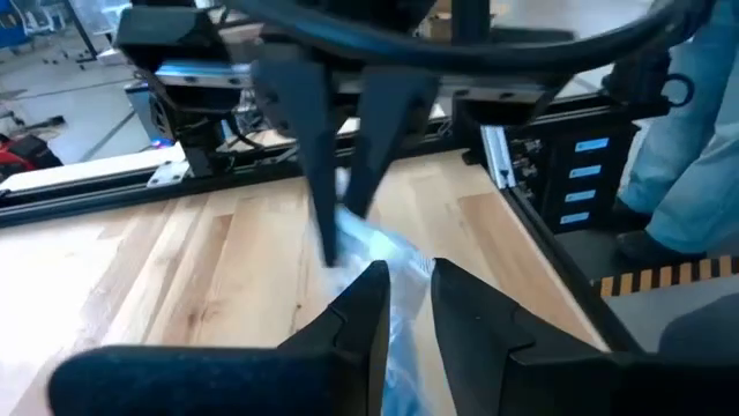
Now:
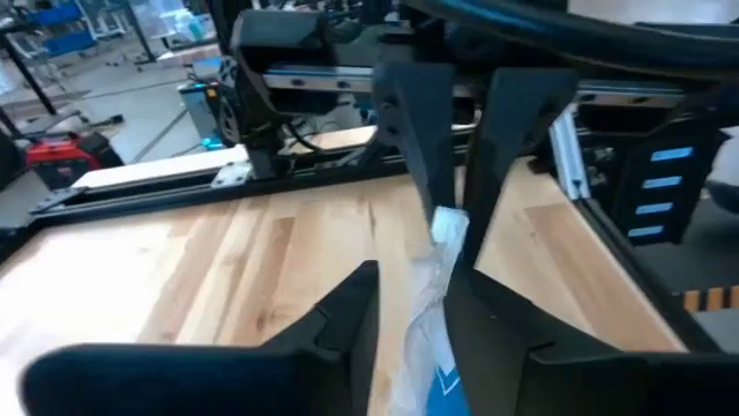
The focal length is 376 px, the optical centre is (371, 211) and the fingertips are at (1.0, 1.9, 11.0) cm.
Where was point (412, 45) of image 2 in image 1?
[296, 43]
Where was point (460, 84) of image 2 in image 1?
[352, 81]
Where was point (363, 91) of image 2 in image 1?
[252, 88]
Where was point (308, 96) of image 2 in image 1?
[211, 93]
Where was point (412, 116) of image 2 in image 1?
[291, 112]
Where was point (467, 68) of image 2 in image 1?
[346, 66]
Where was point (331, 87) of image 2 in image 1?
[226, 83]
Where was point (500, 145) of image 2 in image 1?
[374, 139]
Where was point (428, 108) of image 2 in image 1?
[305, 104]
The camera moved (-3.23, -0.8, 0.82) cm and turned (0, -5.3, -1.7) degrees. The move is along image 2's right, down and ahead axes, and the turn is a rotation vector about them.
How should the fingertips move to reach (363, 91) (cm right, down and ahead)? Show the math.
In image 1: (252, 88)
Lens distortion: small
With the camera's turn undone = (252, 88) rotated by (0, 5.3, 1.7) degrees = (293, 88)
Disparity in x = 293 - 363 = -70 px
Pixels from centre = 293 - 371 = -78 px
Depth = (focal length * move right - pixels from centre * move ahead) / disparity = (376 * (-3.23) - (-78) * 0.82) / (-70) = (-1214.48 - (-63.96)) / (-70) = -1150.52 / (-70) = 16.4 cm
Right of the camera = (x - centre x) * depth / focal length = (363 - 371) * 16.4 / 376 = -0.3 cm
Down from the camera = (y - centre y) * depth / focal length = (91 - 211) * 16.4 / 376 = -5.2 cm
From the fingertips = (right, down, depth) - fingertips = (-0.3, -5.2, 16.4) - (1.0, 1.9, 11.0) = (-1.3, -7.1, 5.4) cm
Would closing now pinch that exact spot? no
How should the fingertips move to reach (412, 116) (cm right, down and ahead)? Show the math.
In image 1: (291, 112)
Lens distortion: small
With the camera's turn undone = (291, 112) rotated by (0, 5.3, 1.7) degrees = (330, 112)
Disparity in x = 330 - 412 = -82 px
Pixels from centre = 330 - 371 = -41 px
Depth = (focal length * move right - pixels from centre * move ahead) / disparity = (376 * (-3.23) - (-41) * 0.82) / (-82) = (-1214.48 - (-33.62)) / (-82) = -1180.86 / (-82) = 14.4 cm
Right of the camera = (x - centre x) * depth / focal length = (412 - 371) * 14.4 / 376 = 1.6 cm
Down from the camera = (y - centre y) * depth / focal length = (116 - 211) * 14.4 / 376 = -3.6 cm
From the fingertips = (right, down, depth) - fingertips = (1.6, -3.6, 14.4) - (1.0, 1.9, 11.0) = (0.6, -5.5, 3.4) cm
Would closing now pinch that exact spot? no
